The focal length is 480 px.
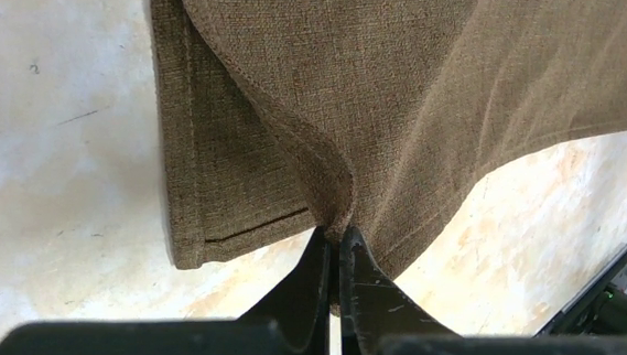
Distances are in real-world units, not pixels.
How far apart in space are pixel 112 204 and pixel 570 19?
253mm

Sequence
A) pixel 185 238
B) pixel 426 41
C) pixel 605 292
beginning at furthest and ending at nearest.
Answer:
pixel 605 292
pixel 426 41
pixel 185 238

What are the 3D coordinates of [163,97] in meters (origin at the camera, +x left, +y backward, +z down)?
(0.044, -0.141, -0.023)

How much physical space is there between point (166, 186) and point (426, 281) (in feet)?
0.60

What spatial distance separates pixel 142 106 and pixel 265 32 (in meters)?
0.04

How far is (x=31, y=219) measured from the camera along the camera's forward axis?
132 mm

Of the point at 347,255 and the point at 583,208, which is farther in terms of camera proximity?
the point at 583,208

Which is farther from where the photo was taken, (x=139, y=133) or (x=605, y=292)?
(x=605, y=292)

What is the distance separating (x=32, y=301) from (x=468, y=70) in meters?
0.19

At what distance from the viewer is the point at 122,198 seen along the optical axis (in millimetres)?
146

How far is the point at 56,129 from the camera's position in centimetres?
12.7

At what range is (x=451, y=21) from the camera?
0.633ft

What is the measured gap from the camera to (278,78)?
16.0 centimetres

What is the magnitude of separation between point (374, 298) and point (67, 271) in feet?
0.33

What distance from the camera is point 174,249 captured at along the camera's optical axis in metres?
0.16

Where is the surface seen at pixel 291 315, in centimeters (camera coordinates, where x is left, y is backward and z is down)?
(0.4, -8.2, 2.4)

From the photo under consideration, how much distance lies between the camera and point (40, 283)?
0.462 feet

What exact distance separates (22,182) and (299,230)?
3.91 inches

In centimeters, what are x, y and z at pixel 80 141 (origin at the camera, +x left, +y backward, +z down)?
(6.3, -13.2, -1.0)

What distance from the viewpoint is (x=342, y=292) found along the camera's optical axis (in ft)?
0.31

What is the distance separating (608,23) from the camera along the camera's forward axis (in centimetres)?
28.7

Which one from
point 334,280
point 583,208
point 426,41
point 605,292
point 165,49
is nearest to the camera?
point 334,280

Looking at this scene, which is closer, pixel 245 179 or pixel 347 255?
pixel 347 255
